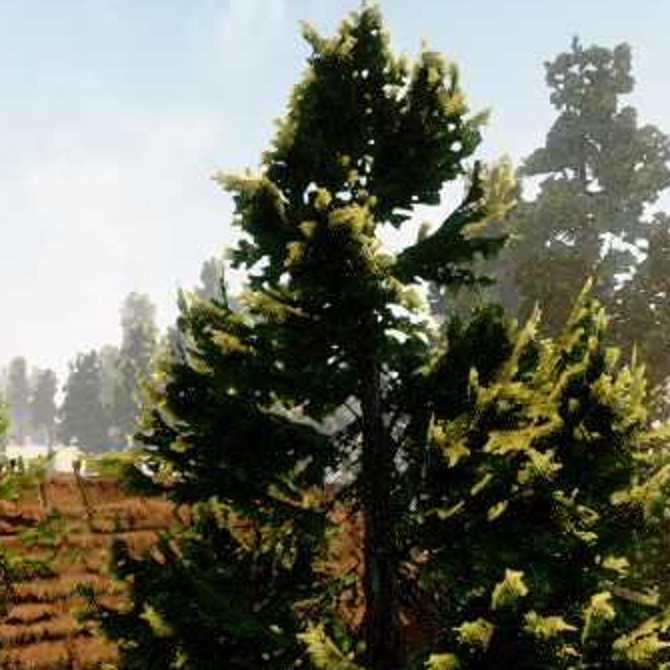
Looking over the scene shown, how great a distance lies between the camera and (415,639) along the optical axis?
2722 centimetres

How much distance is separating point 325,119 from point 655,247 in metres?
70.1

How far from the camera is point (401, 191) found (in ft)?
23.6

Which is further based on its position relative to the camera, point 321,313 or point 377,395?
point 377,395

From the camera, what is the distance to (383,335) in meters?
5.79

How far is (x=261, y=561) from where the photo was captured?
40.6 ft

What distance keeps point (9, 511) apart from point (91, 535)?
2.30 m

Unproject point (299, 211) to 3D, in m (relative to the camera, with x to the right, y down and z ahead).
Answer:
(-0.38, -1.13, 6.12)

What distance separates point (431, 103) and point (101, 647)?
13699mm

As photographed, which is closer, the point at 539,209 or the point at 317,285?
the point at 317,285

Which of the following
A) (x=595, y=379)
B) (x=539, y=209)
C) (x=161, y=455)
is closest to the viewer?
(x=595, y=379)

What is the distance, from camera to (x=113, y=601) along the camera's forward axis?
15088mm

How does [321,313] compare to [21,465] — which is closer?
[321,313]

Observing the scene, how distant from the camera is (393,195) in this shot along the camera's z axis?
7217 mm

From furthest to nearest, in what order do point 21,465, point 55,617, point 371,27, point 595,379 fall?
1. point 55,617
2. point 21,465
3. point 371,27
4. point 595,379

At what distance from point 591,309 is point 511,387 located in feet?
3.33

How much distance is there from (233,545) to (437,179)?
23.8 ft

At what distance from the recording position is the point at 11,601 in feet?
44.9

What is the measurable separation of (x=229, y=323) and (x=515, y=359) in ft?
8.06

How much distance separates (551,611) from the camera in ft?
15.1

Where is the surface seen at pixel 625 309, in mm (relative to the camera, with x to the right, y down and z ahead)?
(27119, -2014, 67977)

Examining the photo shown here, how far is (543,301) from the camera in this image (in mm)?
68955

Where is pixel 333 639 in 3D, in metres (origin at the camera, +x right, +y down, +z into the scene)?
(-0.06, 4.98, 10.12)
